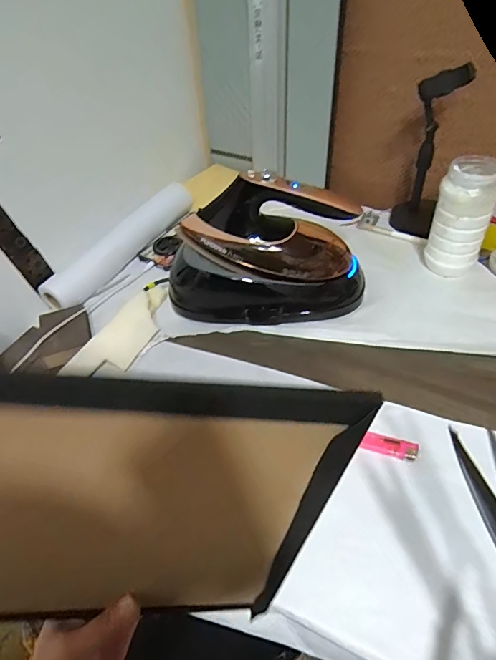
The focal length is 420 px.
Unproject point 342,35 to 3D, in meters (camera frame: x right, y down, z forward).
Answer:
(0.159, -0.494, 0.701)

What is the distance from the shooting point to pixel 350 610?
38.2 centimetres

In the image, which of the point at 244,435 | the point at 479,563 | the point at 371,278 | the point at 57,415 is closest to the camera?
the point at 57,415

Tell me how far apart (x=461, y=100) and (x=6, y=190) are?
758 millimetres

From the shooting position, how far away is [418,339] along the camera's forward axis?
59.5cm

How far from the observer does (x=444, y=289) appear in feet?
2.170

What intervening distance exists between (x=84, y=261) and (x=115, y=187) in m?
0.226

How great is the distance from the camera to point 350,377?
55.7 centimetres

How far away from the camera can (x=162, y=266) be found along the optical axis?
753mm

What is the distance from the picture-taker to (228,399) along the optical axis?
19.6 centimetres

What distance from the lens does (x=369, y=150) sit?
81.8cm

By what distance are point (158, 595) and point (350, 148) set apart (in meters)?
0.805

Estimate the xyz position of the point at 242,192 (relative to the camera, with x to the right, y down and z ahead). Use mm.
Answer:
(-7, -185, 561)

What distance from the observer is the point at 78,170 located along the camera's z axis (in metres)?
0.754

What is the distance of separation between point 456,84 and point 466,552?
61.9 cm

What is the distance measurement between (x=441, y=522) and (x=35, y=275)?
67.1cm

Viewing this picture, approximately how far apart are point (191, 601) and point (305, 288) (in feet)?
1.454

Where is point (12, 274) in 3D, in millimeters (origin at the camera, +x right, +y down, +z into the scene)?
(-355, -84, 631)

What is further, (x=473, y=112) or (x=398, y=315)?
(x=473, y=112)

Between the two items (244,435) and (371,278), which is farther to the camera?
(371,278)

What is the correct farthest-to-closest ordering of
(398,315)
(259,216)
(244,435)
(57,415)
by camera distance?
(398,315) > (259,216) > (244,435) > (57,415)

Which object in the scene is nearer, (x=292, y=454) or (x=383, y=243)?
(x=292, y=454)

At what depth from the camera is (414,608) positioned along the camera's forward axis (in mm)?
377
